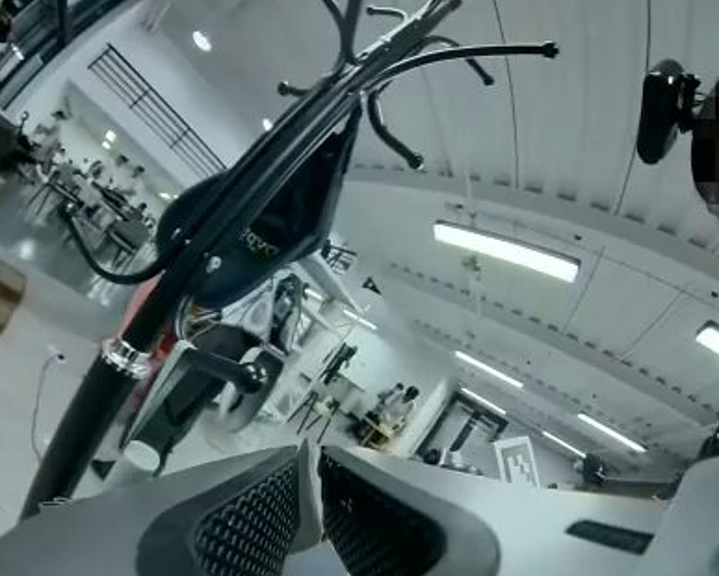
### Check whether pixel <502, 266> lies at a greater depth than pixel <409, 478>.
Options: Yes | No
Yes

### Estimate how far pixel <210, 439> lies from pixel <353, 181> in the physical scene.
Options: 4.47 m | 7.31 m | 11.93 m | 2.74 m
2.74 m

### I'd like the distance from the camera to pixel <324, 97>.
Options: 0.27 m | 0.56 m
0.27 m

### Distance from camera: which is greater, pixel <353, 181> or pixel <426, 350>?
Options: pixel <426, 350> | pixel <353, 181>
pixel <426, 350>

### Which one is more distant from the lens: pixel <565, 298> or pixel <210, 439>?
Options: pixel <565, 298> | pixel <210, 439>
pixel <565, 298>

